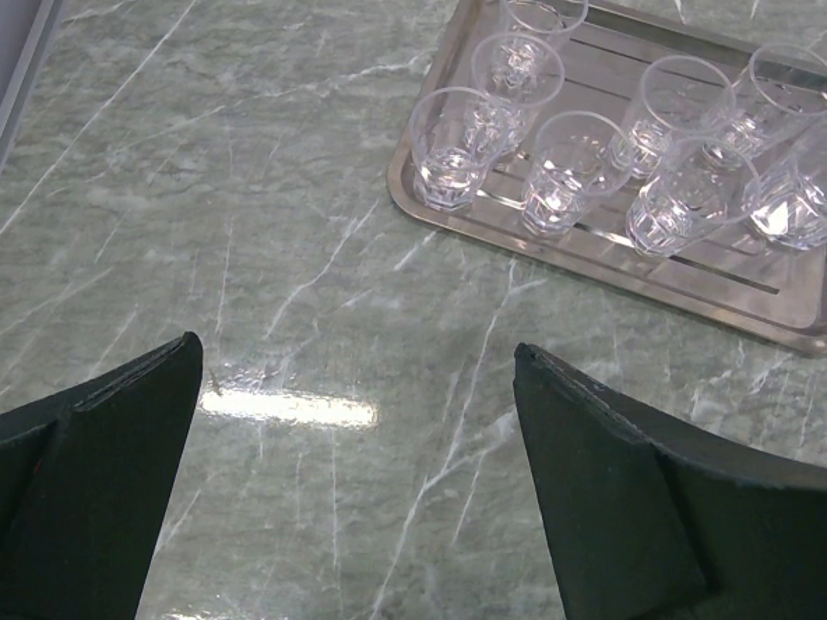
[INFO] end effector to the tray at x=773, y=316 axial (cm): 15.3
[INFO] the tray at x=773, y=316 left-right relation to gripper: right
